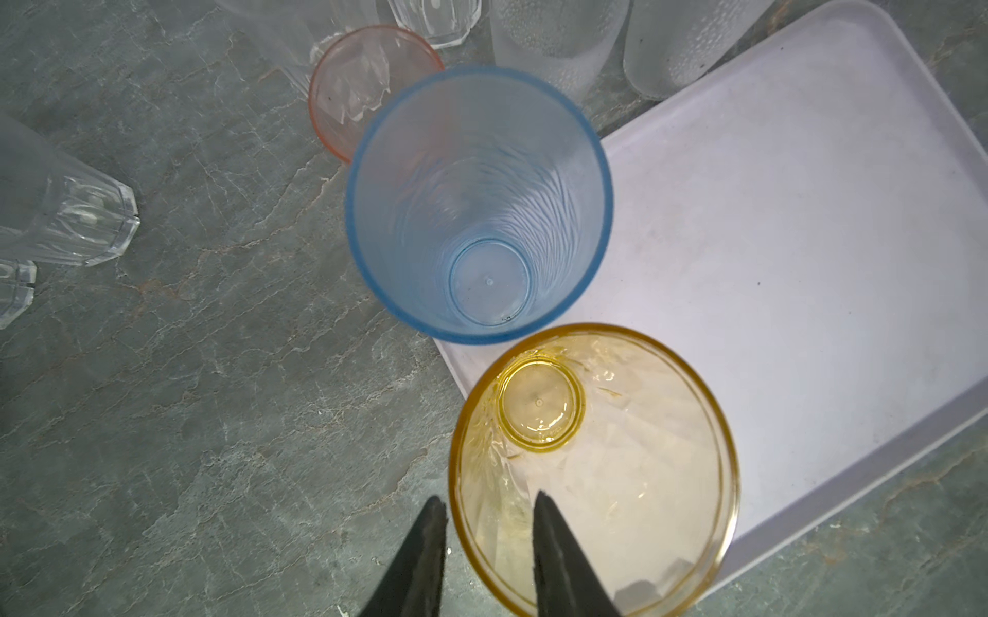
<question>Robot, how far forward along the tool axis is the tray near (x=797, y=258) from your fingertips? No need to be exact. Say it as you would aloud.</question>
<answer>Seventeen centimetres</answer>
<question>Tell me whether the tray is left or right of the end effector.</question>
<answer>Right</answer>
